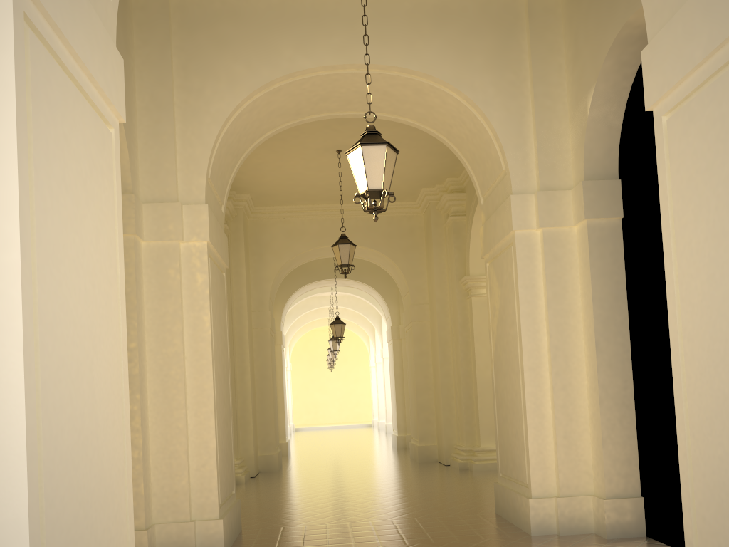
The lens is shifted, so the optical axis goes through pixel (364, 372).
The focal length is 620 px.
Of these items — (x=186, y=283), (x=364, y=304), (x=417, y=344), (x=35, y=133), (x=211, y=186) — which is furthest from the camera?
(x=364, y=304)

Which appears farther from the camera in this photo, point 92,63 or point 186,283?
point 186,283

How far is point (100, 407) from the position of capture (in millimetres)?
3458

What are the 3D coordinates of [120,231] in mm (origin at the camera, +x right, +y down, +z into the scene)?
(-1555, -904, 3975)

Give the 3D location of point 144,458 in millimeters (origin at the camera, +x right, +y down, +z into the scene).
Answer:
(-2353, 911, 6659)

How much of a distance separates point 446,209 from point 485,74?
23.3 feet

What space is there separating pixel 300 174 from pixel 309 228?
2.41 meters

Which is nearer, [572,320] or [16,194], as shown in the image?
[16,194]

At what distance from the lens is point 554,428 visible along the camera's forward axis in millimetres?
7265

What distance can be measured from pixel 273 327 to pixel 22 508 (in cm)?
1410

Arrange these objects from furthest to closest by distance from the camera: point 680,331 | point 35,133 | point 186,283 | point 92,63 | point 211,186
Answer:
point 211,186 → point 186,283 → point 680,331 → point 92,63 → point 35,133

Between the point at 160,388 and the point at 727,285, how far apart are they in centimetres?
553

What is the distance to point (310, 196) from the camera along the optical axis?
15000mm

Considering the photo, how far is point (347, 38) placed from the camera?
736 cm

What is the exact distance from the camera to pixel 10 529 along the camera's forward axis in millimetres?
2555

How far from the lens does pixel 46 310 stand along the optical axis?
2831 millimetres

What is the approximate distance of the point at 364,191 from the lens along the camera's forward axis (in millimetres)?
5644

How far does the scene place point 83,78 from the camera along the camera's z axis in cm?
345

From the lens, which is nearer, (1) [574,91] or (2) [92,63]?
(2) [92,63]

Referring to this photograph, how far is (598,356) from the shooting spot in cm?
698

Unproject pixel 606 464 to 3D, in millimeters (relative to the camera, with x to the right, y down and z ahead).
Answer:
(2686, 1011, 6929)

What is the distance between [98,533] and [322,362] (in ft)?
128

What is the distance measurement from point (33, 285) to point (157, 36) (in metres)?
5.63
